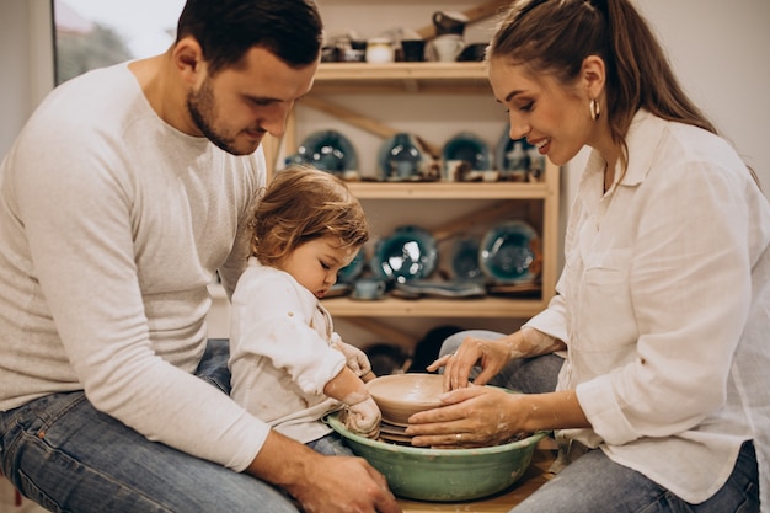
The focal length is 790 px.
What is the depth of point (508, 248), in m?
3.703
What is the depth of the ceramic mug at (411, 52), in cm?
342.4
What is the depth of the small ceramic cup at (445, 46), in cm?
340.2
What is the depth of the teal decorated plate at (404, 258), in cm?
382.6
